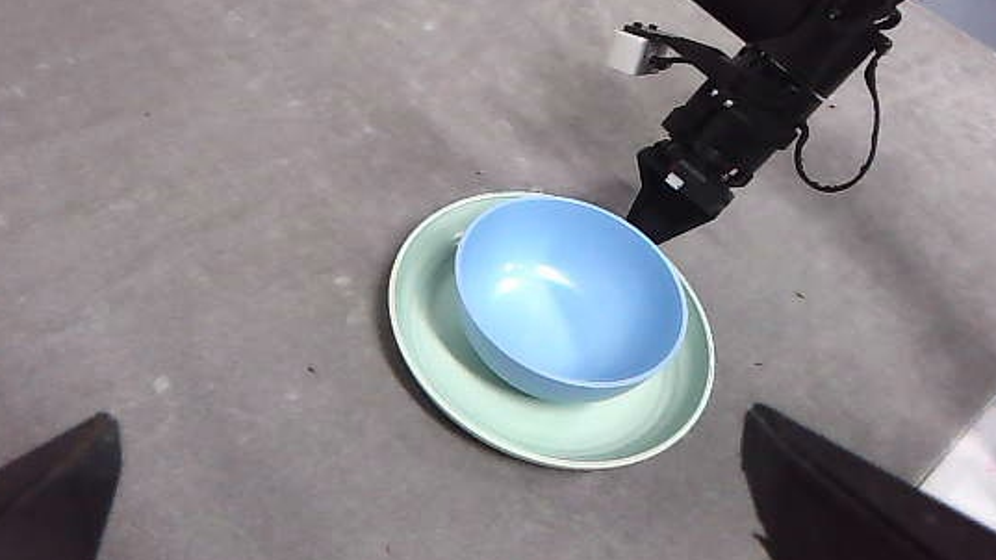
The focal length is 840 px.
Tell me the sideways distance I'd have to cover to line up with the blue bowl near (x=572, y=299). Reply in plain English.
Relative to the jaws, the side-to-side position of the blue bowl near (x=572, y=299) is 0.086 m to the right.

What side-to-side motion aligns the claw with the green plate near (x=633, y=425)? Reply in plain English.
The sideways correction needed to align the end effector with the green plate near (x=633, y=425) is 0.114 m to the right.

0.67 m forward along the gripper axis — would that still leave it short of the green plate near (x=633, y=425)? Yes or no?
no

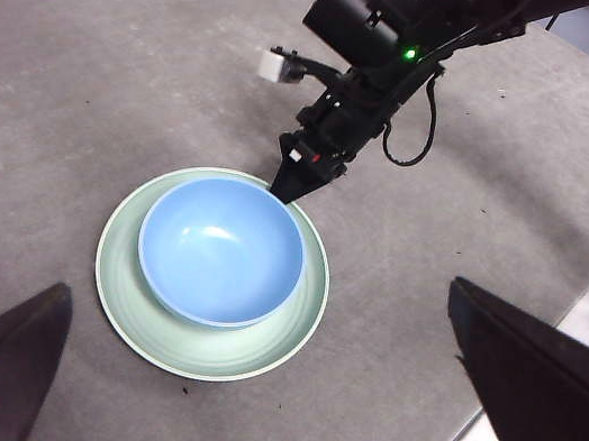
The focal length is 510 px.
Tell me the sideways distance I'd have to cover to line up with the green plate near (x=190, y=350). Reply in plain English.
Relative to the jaws, the side-to-side position of the green plate near (x=190, y=350) is 0.059 m to the left.

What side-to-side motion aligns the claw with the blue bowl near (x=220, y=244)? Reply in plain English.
The sideways correction needed to align the end effector with the blue bowl near (x=220, y=244) is 0.041 m to the left.

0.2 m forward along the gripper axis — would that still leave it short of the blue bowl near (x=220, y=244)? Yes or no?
yes

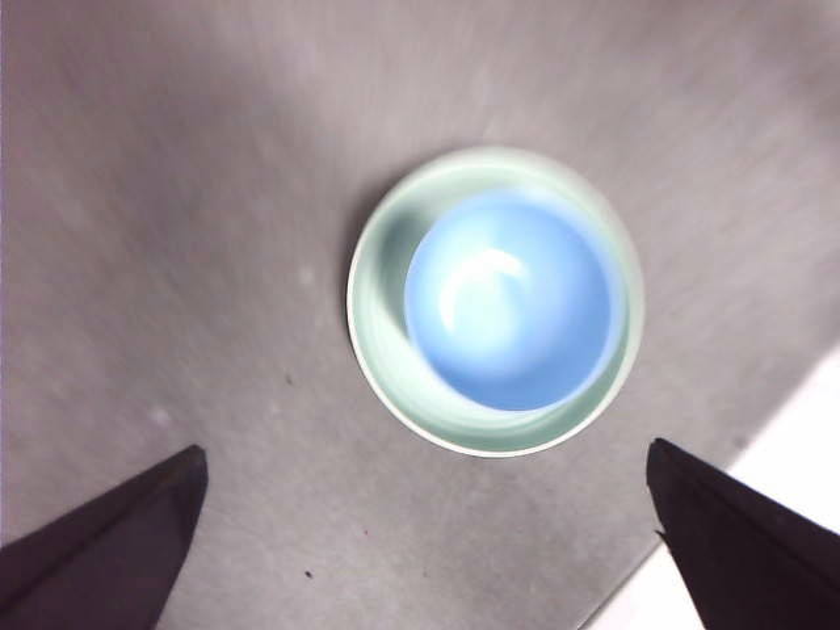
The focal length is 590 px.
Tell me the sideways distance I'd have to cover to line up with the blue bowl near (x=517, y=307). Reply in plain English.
Relative to the jaws, the side-to-side position of the blue bowl near (x=517, y=307) is 0.061 m to the right.

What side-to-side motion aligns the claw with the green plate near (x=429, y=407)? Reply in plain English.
The sideways correction needed to align the end effector with the green plate near (x=429, y=407) is 0.001 m to the left.

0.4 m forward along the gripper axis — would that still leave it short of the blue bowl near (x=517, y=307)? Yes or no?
no

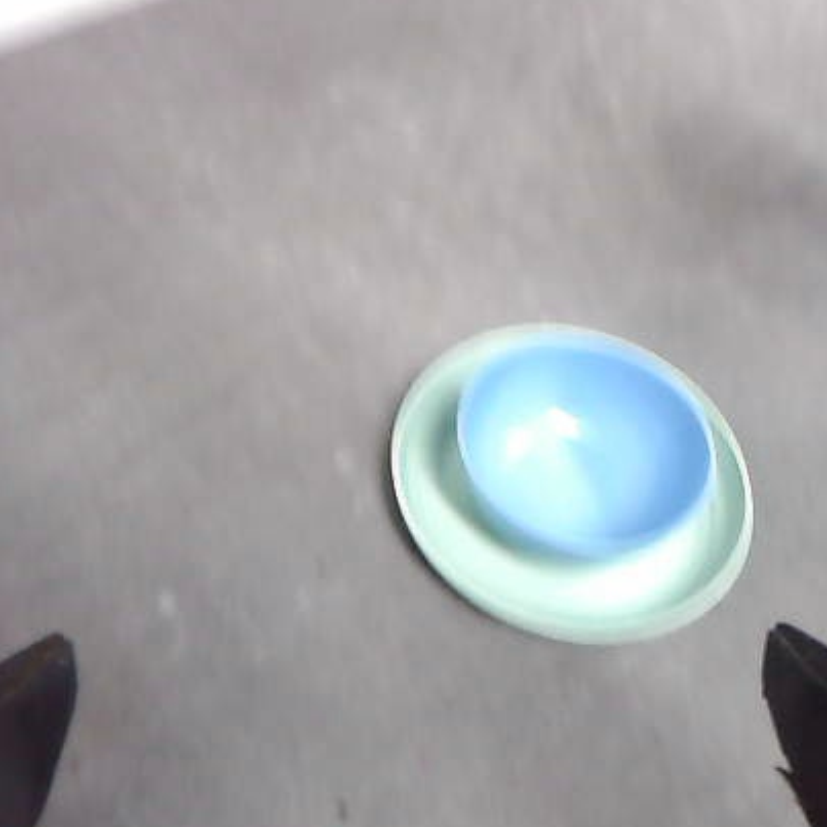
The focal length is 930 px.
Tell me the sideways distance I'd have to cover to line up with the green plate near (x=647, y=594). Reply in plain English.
Relative to the jaws, the side-to-side position of the green plate near (x=647, y=594) is 0.118 m to the right.

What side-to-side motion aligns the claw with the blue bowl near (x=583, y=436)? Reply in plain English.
The sideways correction needed to align the end effector with the blue bowl near (x=583, y=436) is 0.092 m to the right.

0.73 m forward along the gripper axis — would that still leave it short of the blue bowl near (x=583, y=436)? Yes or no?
no

